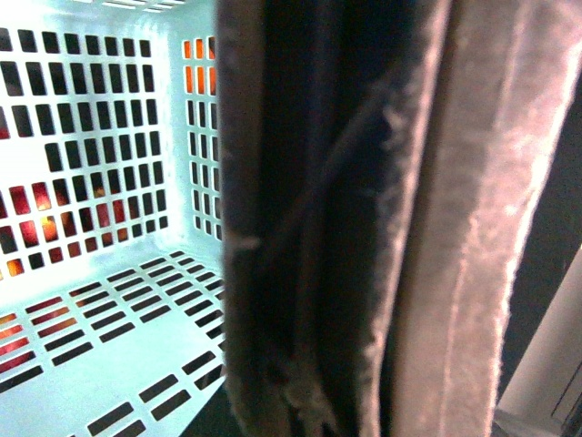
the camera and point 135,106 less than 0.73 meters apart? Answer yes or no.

Yes.

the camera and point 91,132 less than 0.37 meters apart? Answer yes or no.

Yes.

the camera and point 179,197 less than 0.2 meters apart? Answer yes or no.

No.

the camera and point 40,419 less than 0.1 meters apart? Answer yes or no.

No.

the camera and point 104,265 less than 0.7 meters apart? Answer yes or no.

Yes.

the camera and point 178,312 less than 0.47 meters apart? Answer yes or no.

Yes.

